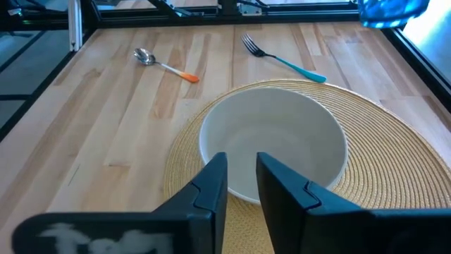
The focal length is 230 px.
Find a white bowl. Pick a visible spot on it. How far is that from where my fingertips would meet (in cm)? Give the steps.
Where the fingertips would meet: at (246, 165), depth ≈ 10.9 cm
White bowl: at (268, 120), depth ≈ 34.2 cm
Forward = object depth − fingertip depth = 34.2 − 10.9 = 23.3 cm
Right of the fingertips ≈ 5.6 cm
Down from the fingertips ≈ -2.7 cm
Straight-line distance = √(forward² + right² + down²) = √(23.3² + 5.6² + (-2.7)²) = 24.1 cm
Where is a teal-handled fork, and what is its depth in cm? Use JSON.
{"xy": [254, 49], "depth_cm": 50.1}
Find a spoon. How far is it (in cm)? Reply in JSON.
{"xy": [144, 56], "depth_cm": 48.0}
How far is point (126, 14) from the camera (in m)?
0.617
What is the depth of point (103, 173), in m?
0.320
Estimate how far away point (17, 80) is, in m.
0.473
